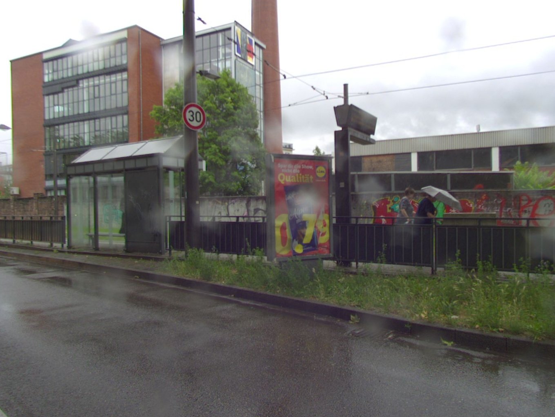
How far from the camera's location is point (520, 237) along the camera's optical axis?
6.49 m

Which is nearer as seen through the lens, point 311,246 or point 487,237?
point 487,237

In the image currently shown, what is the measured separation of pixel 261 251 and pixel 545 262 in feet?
17.1

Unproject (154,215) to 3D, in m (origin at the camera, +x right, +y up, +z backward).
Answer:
(-3.19, -0.17, -10.62)

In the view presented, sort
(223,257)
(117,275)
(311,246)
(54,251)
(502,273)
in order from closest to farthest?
(502,273) < (311,246) < (223,257) < (117,275) < (54,251)

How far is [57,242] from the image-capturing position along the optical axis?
13157 millimetres

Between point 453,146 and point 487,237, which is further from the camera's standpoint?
point 453,146

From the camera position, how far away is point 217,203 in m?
21.5

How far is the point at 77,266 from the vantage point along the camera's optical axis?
1067 centimetres

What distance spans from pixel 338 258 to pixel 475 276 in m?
2.61

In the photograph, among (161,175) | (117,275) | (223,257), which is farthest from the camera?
(161,175)

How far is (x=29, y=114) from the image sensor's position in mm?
44952

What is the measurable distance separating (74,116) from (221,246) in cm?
3897

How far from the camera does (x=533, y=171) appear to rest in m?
16.4

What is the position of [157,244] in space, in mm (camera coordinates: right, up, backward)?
(-3108, -903, -10585)

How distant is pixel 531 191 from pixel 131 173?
14245mm

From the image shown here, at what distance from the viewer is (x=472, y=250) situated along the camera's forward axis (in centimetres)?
684

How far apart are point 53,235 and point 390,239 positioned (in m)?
10.9

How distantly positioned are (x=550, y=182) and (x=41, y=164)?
151 ft

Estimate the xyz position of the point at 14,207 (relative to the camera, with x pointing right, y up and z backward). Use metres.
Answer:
(-21.83, 0.10, -34.14)

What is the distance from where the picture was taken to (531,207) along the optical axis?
50.5ft

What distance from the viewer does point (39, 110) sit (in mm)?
44167
